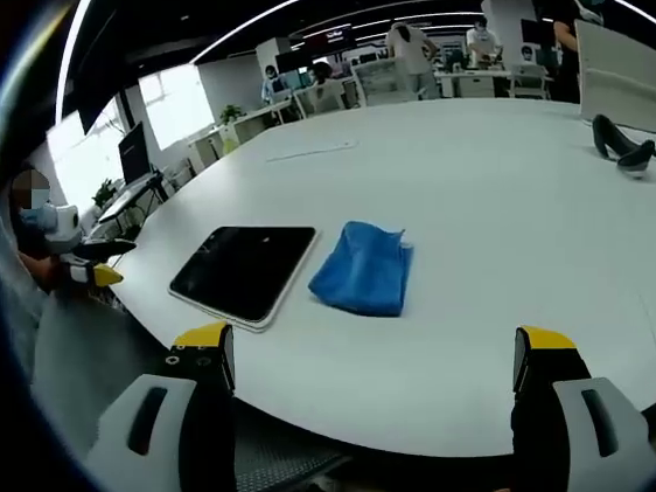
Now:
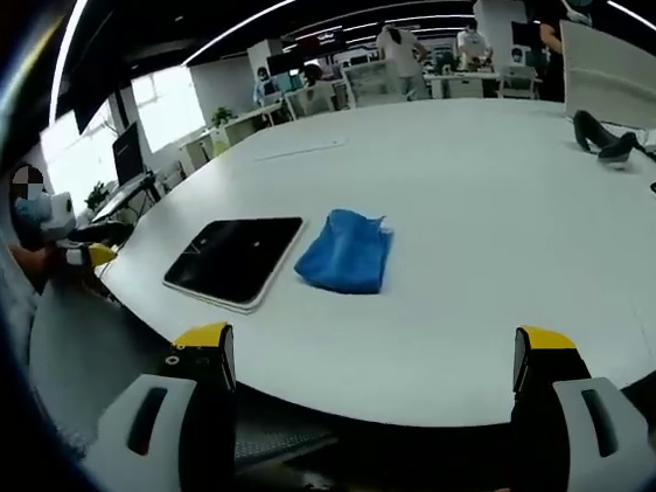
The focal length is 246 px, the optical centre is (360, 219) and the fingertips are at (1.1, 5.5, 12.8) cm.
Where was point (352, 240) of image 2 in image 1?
[370, 256]
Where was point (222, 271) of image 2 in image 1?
[232, 283]
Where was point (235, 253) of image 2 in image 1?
[245, 263]
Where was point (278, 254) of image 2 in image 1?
[290, 267]
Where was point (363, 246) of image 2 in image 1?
[382, 260]
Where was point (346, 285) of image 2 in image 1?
[364, 306]
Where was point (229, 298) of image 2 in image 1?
[239, 315]
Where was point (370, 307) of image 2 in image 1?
[389, 331]
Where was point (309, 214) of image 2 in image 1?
[323, 224]
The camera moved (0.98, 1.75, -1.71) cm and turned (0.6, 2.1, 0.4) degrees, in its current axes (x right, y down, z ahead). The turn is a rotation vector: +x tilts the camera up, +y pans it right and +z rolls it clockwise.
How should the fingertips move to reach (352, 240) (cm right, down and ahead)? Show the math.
Match in image 1: (370, 256)
Lens distortion: small
With the camera's turn undone = (370, 256) rotated by (-0.6, -2.1, -0.4) degrees = (361, 259)
Shift in y = 259 - 240 = 19 px
Pixels from centre = 259 - 219 = 40 px
Depth = (focal length * move down - pixels from centre * move ahead) / shift = (246 * 1.75 - 40 * (-1.71)) / 19 = (430.5 - (-68.4)) / 19 = 498.9 / 19 = 26.3 cm
Right of the camera = (x - centre x) * depth / focal length = (352 - 360) * 26.3 / 246 = -0.9 cm
Down from the camera = (y - centre y) * depth / focal length = (240 - 219) * 26.3 / 246 = 2.2 cm
Offset = (right, down, depth) - fingertips = (-0.9, 2.2, 26.3) - (1.1, 5.5, 12.8) = (-2.0, -3.3, 13.5) cm
Between the fingers? no
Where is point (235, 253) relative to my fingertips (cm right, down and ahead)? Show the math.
Match in image 1: (245, 263)
Lens distortion: too large to triangulate
Depth: about 31.6 cm
Right of the camera: about -17.9 cm
Down from the camera: about 4.8 cm
Offset = (right, down, depth) - fingertips = (-17.9, 4.8, 31.6) - (1.1, 5.5, 12.8) = (-19.0, -0.7, 18.8) cm
Between the fingers? no
